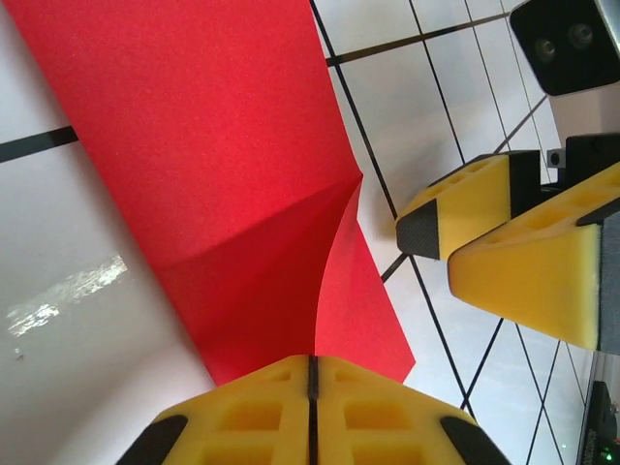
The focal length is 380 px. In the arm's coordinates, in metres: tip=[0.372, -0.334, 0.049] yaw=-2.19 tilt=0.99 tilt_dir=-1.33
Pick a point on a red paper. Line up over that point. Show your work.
Red paper: at (199, 102)
Where the gripper would land: (253, 365)
Gap right in the picture ≈ -0.023 m
Gap up in the picture ≈ 0.076 m
Picture right, in the arm's axes = (cos(yaw), sin(yaw)) = (cos(-2.19), sin(-2.19)) = (-0.580, -0.814)
Picture up, in the arm's axes = (-sin(yaw), cos(yaw)) = (0.814, -0.580)
Move = gap right * picture right + gap up * picture up = -0.023 * (-0.580, -0.814) + 0.076 * (0.814, -0.580) = (0.075, -0.025) m
Target = tip + move = (0.372, -0.334) + (0.075, -0.025) = (0.447, -0.359) m
Distance to move = sqrt(0.075^2 + (-0.025)^2) = 0.079 m
Lined up already (within 0.02 m)? 0.079 >= 0.02, so no
